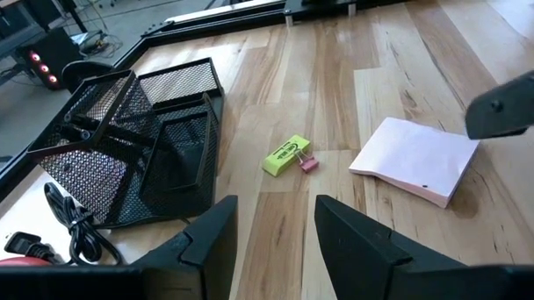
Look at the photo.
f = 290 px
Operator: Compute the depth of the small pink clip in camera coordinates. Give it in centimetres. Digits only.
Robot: 26.0
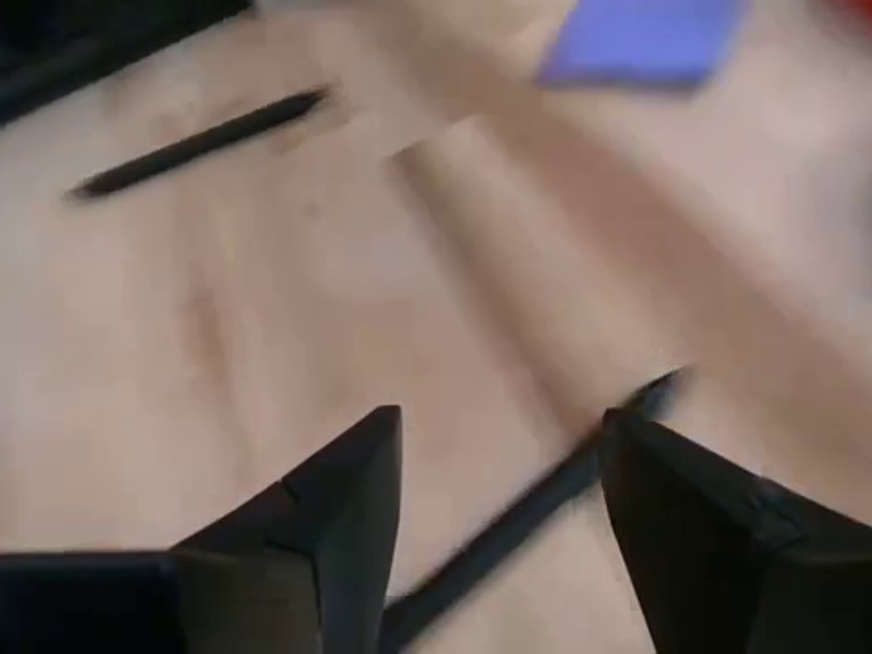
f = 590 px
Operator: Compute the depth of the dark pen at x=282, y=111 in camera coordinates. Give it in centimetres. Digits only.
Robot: 30.9
